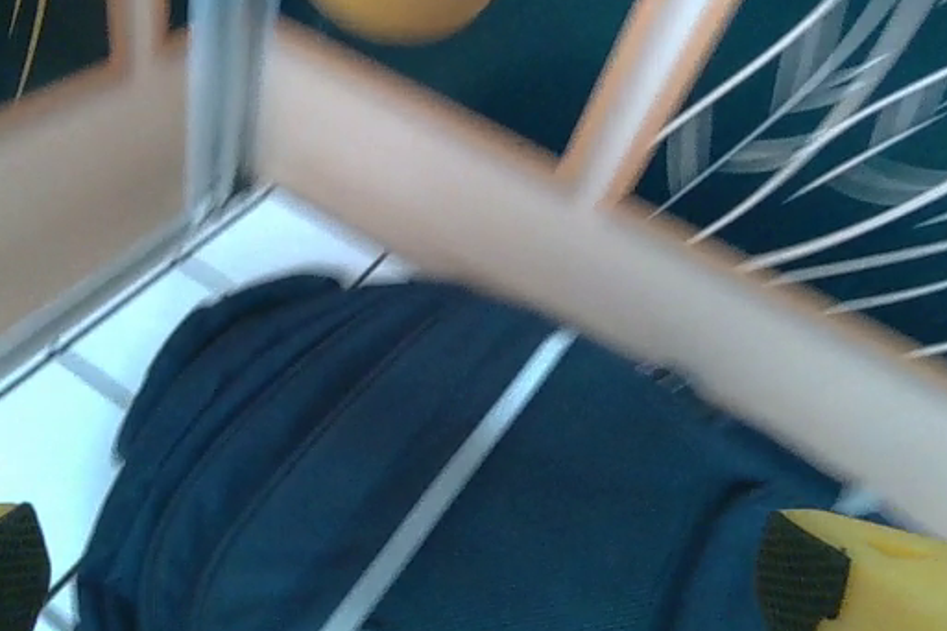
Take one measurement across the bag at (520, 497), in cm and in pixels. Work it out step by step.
Actual size ~ 35.4 cm
Endpoints: (107, 497), (837, 497)
Size in the image = 837 - 107 = 730 px
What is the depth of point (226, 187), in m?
0.550
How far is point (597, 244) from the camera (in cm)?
45.6
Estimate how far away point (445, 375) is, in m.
0.346
